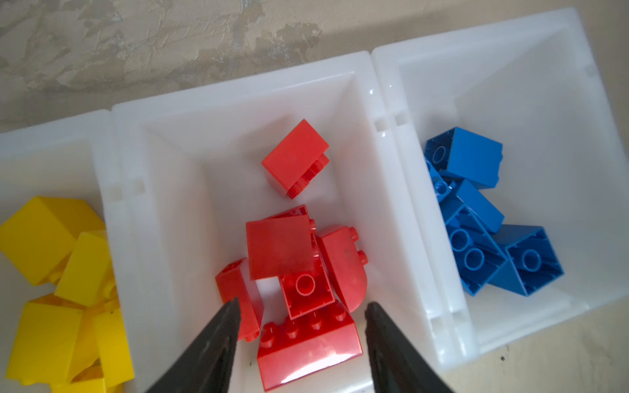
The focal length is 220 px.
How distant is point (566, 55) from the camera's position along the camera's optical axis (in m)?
0.128

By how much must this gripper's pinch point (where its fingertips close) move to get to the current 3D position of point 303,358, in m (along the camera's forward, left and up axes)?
(0.038, 0.002, -0.044)

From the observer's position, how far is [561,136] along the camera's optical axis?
140 millimetres

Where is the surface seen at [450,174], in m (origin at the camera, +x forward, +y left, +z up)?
(0.155, -0.101, 0.012)

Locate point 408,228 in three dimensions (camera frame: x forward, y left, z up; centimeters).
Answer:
(10.3, -4.8, -1.6)

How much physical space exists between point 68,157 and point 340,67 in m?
0.134

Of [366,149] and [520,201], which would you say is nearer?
[366,149]

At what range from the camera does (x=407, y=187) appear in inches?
4.10

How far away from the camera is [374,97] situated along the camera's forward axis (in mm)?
107

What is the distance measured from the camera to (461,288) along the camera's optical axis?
4.05 inches

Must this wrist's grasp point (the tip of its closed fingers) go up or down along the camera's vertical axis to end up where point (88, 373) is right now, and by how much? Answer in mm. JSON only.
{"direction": "down", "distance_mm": 50}

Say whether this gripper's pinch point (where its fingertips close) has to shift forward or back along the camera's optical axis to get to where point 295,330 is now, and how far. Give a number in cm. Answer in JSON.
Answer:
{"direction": "forward", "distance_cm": 4.4}

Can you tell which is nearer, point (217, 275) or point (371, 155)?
point (371, 155)

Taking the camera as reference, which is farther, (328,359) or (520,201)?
(520,201)

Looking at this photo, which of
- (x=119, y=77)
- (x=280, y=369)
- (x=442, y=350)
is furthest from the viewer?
(x=119, y=77)

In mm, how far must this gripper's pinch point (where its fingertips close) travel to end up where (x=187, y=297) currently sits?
56

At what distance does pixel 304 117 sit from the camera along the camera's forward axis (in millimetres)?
135

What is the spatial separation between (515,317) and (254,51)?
25.9 cm

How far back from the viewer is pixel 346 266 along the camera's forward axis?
0.140 metres

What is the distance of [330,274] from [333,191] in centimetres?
5.7

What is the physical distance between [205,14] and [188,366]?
222 mm

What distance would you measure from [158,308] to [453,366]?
0.429 ft

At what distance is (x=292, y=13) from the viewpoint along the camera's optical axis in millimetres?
186

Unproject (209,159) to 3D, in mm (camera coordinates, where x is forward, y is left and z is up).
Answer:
(158, 70, 21)

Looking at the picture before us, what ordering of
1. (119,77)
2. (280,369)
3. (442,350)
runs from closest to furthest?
(442,350), (280,369), (119,77)

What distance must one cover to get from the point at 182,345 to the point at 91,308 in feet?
0.266

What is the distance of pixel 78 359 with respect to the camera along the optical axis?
126 mm
